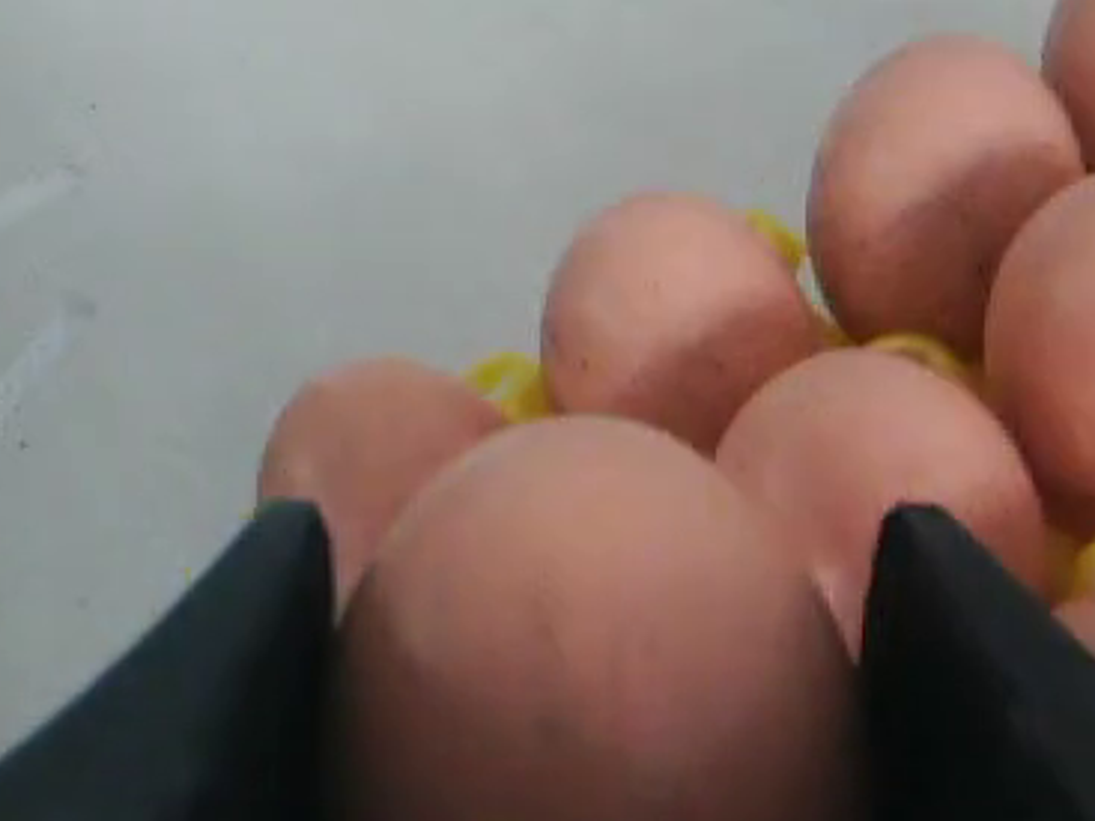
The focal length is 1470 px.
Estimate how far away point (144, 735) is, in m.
0.081
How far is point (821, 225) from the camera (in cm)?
21.0
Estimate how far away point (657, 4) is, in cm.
41.9
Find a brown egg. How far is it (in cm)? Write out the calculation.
Pixel: (598, 750)
Endpoints: (329, 707), (857, 707)
Span in the image = 857 − 329 = 528 px
Physical span ≈ 3.7 cm
Depth = focal length × physical span / span in the image = 1470 × 3.7 / 528 = 10.3 cm
